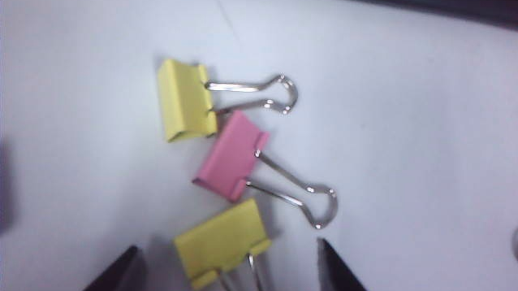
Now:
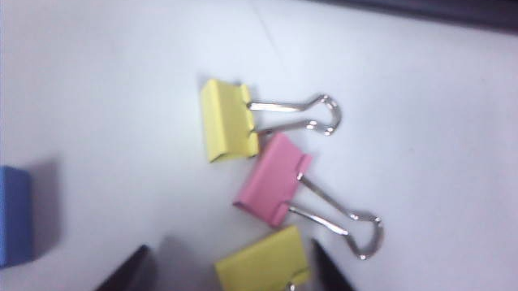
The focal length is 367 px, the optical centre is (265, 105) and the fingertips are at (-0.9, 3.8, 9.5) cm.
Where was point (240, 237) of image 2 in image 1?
[200, 212]
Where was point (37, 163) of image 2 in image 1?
out of view
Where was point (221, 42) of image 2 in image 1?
[178, 23]
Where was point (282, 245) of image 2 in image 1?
[241, 218]
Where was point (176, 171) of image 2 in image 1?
[134, 150]
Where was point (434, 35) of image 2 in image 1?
[385, 18]
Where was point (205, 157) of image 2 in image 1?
[163, 136]
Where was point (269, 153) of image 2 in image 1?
[228, 131]
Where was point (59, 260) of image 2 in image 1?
[15, 241]
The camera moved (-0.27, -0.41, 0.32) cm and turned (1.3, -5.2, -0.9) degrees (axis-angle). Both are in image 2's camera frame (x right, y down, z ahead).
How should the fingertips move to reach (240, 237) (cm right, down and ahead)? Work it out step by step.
In image 1: (200, 212)
Lens distortion: small
Corrected for the turn = (200, 212) rotated by (-1.3, 5.2, 0.9) degrees = (232, 219)
Shift in y = 219 - 237 = -18 px
Pixels from centre = 219 - 105 = 114 px
Depth = (focal length · move down - pixels from centre · move ahead) / shift = (367 · (-0.41) - 114 · 0.32) / (-18) = (-150.47 - 36.48) / (-18) = -186.95 / (-18) = 10.4 cm
Right of the camera = (x - centre x) · depth / focal length = (240 - 265) · 10.4 / 367 = -0.7 cm
Down from the camera = (y - centre y) · depth / focal length = (237 - 105) · 10.4 / 367 = 3.7 cm
Offset = (right, down, depth) - fingertips = (-0.7, 3.7, 10.4) - (-0.9, 3.8, 9.5) = (0.2, -0.1, 0.9) cm
Between the fingers? maybe
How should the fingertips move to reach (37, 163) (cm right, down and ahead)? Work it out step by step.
In image 1: out of view, so can't triangulate
Estimated depth ≈ 10.6 cm
Right of the camera = (x - centre x) · depth / focal length = (37 - 265) · 10.6 / 367 = -6.6 cm
Down from the camera = (y - centre y) · depth / focal length = (163 - 105) · 10.6 / 367 = 1.7 cm
Offset = (right, down, depth) - fingertips = (-6.6, 1.7, 10.6) - (-0.9, 3.8, 9.5) = (-5.7, -2.1, 1.1) cm
Between the fingers? no
